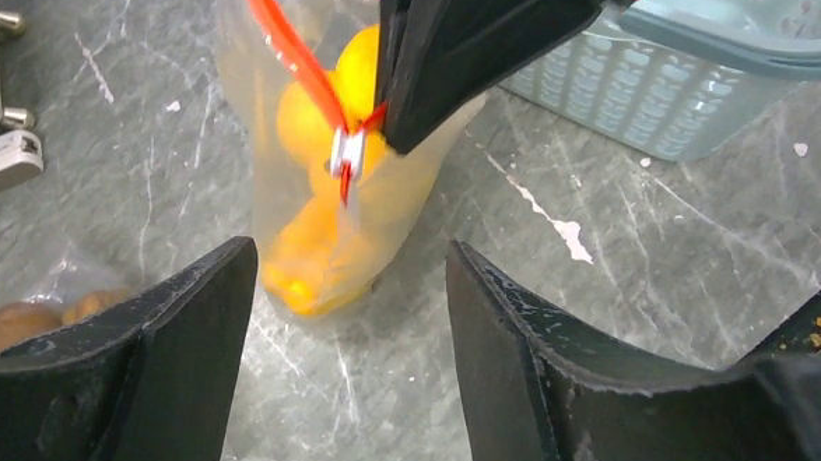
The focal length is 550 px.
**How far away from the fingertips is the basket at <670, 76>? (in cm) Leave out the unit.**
23.5

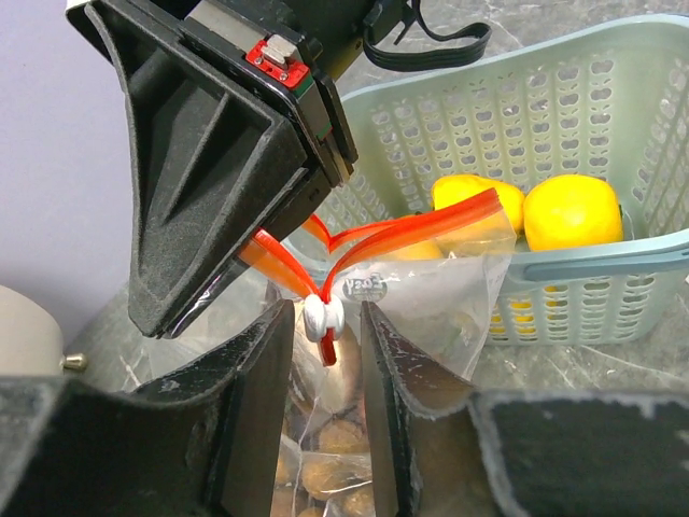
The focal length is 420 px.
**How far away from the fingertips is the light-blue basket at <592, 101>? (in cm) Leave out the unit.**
30.4

